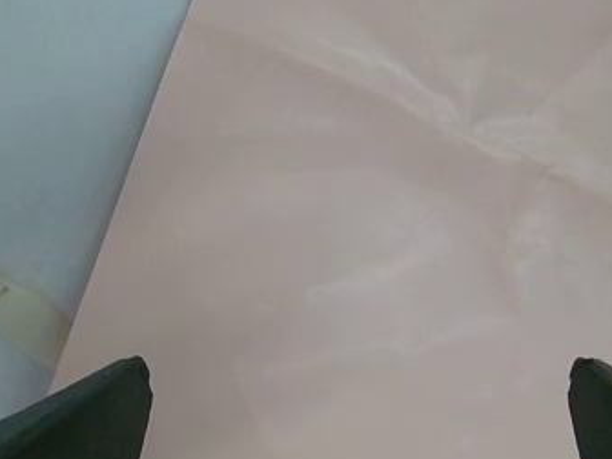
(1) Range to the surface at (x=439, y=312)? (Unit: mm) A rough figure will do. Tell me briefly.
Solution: The depth of the surface at (x=439, y=312) is 338 millimeters.
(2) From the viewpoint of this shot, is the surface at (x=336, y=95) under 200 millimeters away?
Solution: No.
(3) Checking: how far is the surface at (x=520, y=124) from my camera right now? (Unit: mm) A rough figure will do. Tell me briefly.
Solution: The depth of the surface at (x=520, y=124) is 337 millimeters.
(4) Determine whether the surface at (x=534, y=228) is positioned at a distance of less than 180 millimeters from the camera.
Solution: No.
